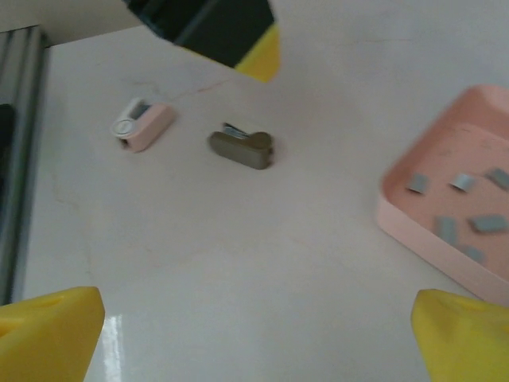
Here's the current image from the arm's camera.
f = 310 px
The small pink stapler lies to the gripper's left.
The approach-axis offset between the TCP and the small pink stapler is 24.5 cm.
